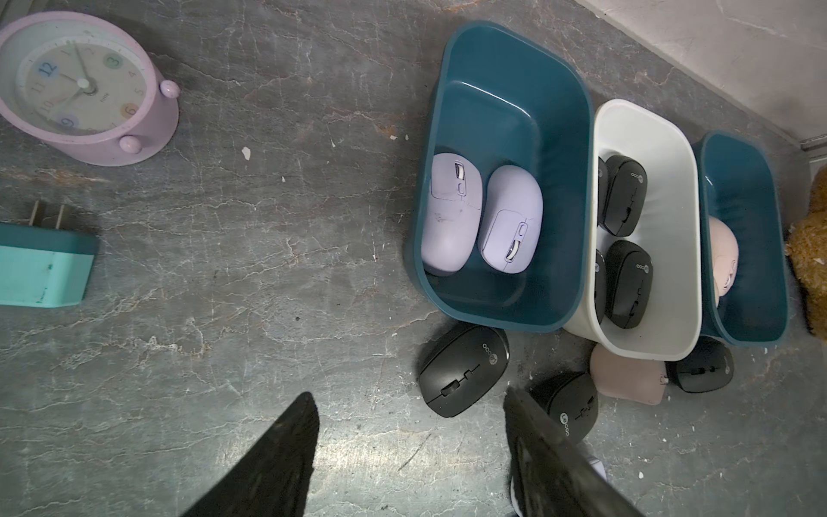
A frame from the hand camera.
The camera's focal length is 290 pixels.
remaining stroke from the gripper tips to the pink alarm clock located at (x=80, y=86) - 14.9 centimetres
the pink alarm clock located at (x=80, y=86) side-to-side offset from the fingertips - Left: 21.6 centimetres
